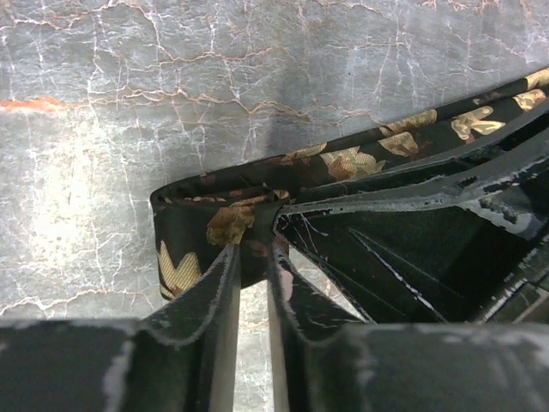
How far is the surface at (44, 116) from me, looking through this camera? 14.7 cm
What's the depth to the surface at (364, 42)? 18.7 cm
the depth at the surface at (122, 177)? 16.1 cm
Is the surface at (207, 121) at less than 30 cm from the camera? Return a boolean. True
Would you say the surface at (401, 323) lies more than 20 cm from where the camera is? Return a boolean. False
